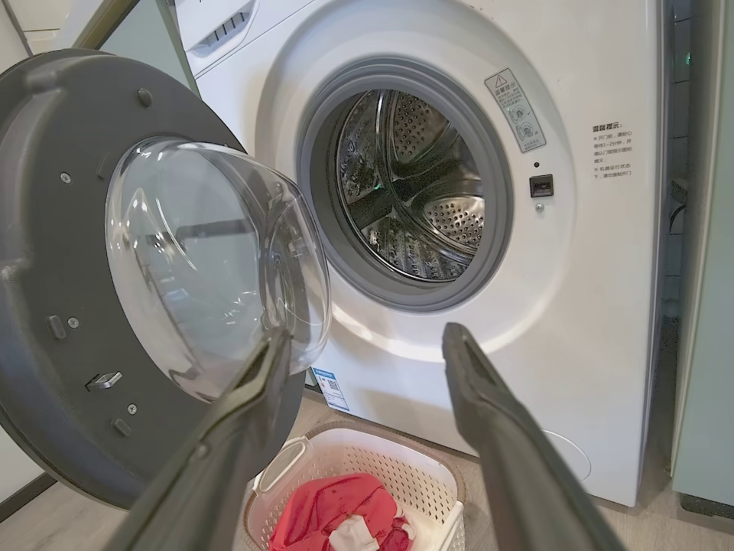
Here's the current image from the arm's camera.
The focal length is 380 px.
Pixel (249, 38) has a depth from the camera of 48.7cm.
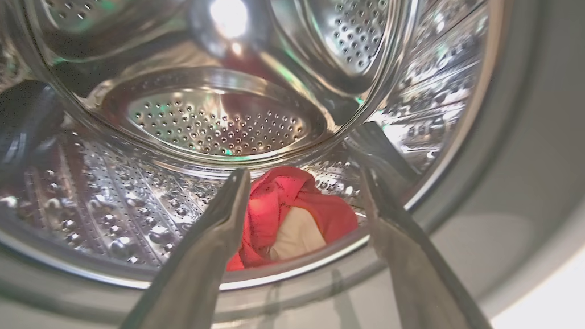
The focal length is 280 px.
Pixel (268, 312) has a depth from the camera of 21.4cm.
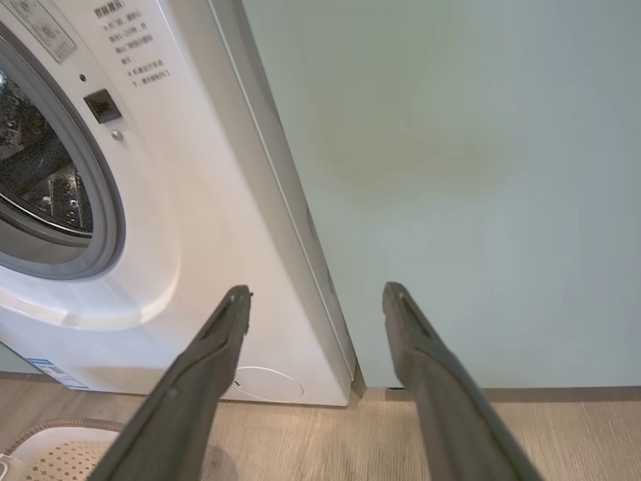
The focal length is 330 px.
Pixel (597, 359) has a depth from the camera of 33.5cm.
